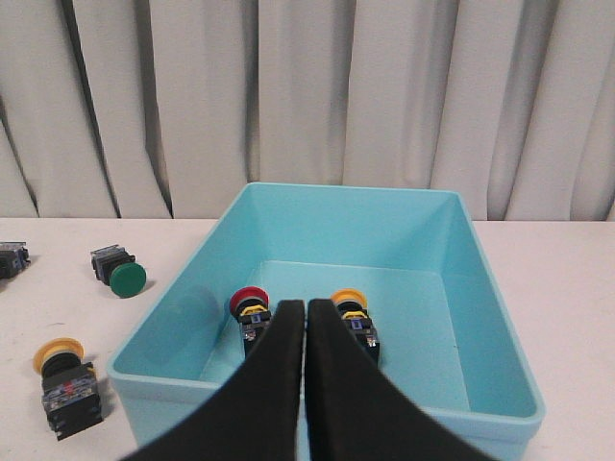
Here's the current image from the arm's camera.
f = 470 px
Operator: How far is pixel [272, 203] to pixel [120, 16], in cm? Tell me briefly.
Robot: Pixel [272, 203] and pixel [120, 16] sit about 28.3 cm from each other.
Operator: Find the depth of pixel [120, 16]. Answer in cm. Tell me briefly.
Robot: The depth of pixel [120, 16] is 56.0 cm.
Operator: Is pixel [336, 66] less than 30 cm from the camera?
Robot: no
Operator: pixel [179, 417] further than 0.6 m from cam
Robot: no
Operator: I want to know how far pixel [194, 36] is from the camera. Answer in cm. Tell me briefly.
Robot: Pixel [194, 36] is at a depth of 55.9 cm.
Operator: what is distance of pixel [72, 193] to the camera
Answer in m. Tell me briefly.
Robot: Measured from the camera, pixel [72, 193] is 0.686 m away.
